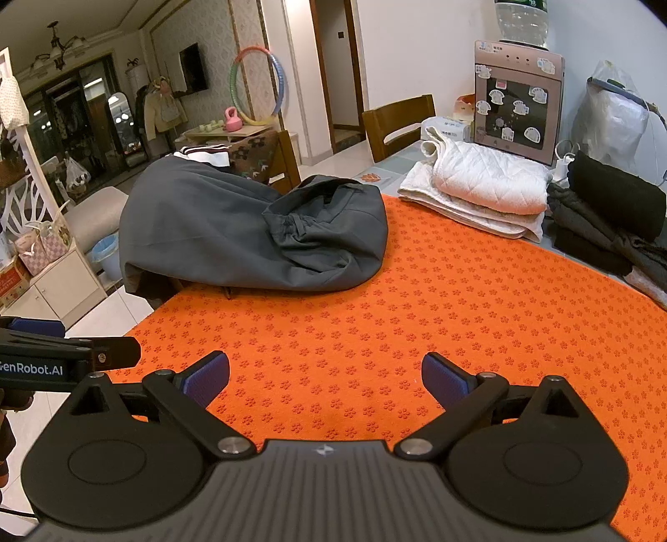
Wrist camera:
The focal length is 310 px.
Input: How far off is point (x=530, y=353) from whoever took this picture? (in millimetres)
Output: 315 millimetres
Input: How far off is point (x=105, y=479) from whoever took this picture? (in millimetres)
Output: 35 millimetres
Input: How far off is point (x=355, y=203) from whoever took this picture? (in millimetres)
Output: 546 millimetres
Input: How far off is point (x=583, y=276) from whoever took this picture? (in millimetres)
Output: 384 millimetres
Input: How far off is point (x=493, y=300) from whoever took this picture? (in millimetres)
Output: 386 millimetres
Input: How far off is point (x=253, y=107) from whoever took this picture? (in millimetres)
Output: 3071 millimetres
